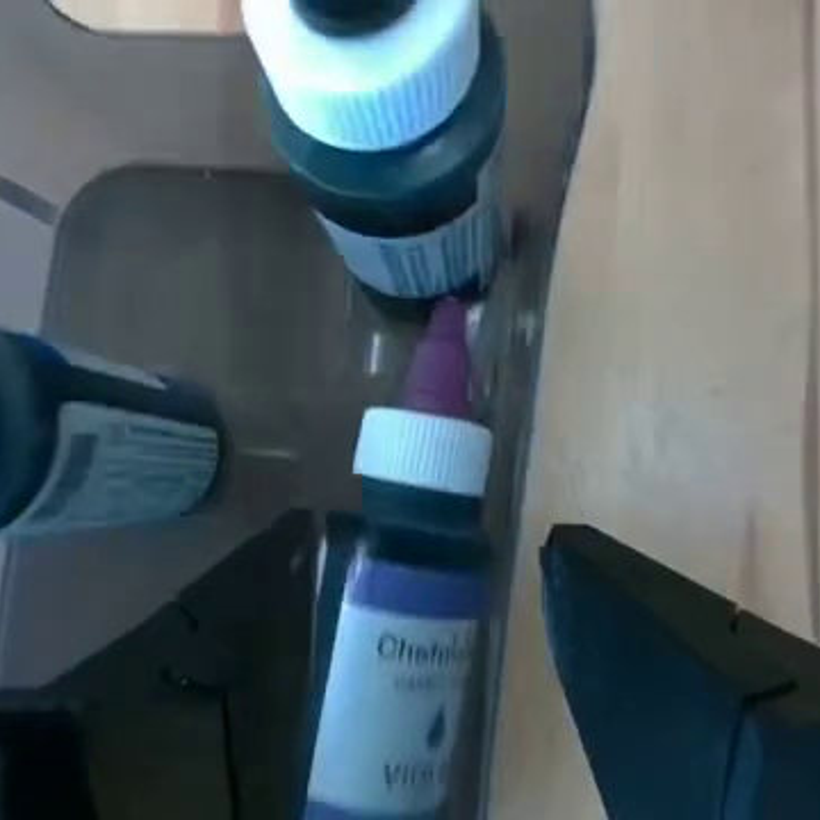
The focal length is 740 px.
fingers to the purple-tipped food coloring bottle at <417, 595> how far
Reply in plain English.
Estimated at 22 millimeters.

